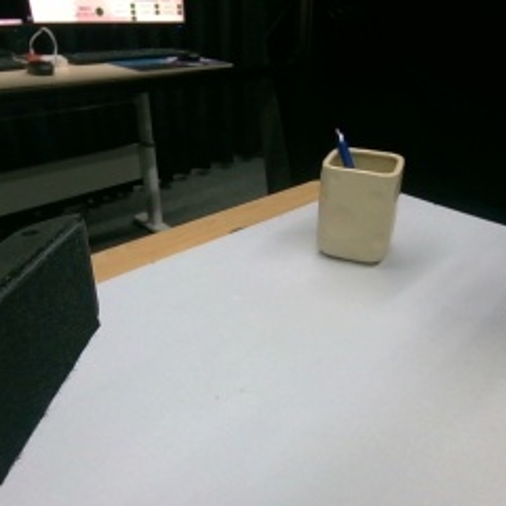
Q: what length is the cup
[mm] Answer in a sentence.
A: It comes to about 126mm.
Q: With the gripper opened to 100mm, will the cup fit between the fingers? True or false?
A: true
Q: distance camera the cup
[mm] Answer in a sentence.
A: I'd estimate 475mm.
